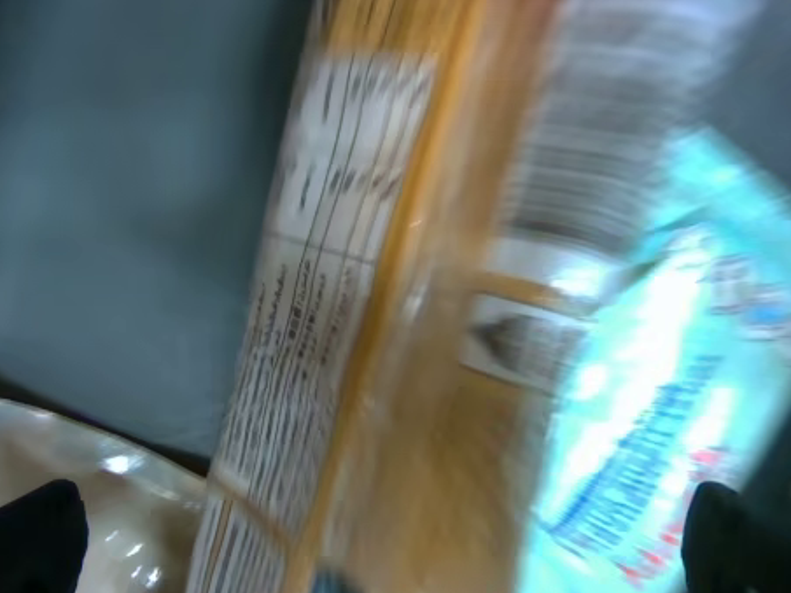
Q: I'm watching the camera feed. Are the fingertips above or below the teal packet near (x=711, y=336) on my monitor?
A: Below
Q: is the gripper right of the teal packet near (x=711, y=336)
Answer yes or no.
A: No
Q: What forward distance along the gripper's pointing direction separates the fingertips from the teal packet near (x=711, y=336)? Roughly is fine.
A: 6 centimetres
